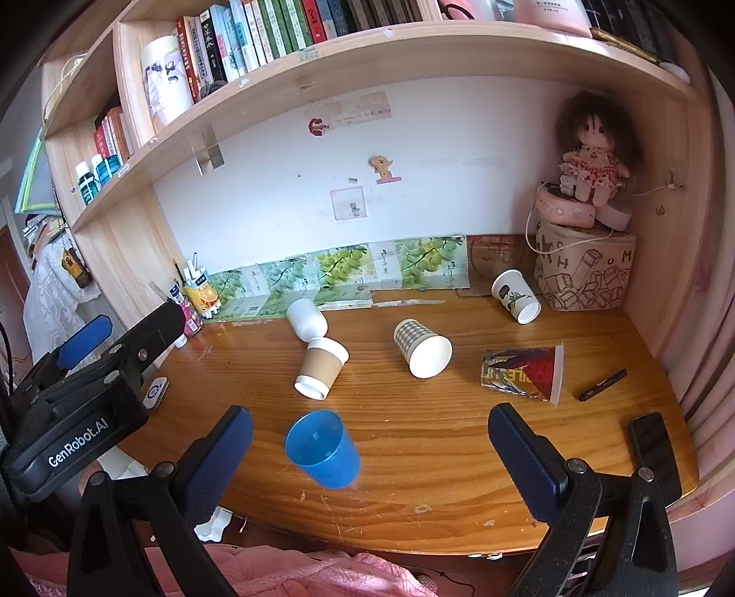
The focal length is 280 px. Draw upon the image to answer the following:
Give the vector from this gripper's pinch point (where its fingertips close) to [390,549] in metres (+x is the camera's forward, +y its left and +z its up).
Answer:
(0.120, -0.020, -0.222)

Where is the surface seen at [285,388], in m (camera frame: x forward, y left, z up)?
(0.480, 0.155, -0.115)

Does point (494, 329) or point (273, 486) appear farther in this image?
point (494, 329)

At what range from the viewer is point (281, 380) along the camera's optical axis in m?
0.50

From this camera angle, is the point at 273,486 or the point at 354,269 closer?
the point at 273,486

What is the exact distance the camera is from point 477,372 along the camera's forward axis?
1.375 feet

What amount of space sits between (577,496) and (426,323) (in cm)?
48.8

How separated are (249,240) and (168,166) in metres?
0.29

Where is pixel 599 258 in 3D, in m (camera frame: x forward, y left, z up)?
(0.377, -0.408, 0.116)

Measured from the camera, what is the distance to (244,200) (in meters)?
0.58

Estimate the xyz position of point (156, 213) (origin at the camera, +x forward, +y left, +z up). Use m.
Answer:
(0.593, 0.617, 0.315)

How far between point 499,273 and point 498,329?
0.19 m

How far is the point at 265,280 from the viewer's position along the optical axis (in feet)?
2.40

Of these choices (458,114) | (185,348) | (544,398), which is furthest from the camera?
(185,348)

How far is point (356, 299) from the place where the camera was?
25.26 inches

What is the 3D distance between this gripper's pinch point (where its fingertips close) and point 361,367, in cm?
35.6

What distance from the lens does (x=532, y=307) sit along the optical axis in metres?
0.44

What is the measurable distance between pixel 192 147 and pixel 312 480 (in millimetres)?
613

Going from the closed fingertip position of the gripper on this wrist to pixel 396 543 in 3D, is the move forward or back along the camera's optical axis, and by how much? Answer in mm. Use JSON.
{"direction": "forward", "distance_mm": 124}

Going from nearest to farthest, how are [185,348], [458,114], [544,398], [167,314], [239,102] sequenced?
1. [167,314]
2. [239,102]
3. [544,398]
4. [458,114]
5. [185,348]

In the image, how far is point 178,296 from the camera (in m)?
0.62

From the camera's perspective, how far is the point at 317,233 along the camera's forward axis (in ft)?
2.03

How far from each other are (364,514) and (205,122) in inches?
21.14

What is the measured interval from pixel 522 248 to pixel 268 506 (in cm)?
67.6

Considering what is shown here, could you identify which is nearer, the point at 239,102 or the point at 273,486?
the point at 239,102

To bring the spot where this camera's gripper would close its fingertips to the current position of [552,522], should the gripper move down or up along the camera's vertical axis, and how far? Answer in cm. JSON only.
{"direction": "down", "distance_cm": 2.2}

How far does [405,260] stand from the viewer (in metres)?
0.63
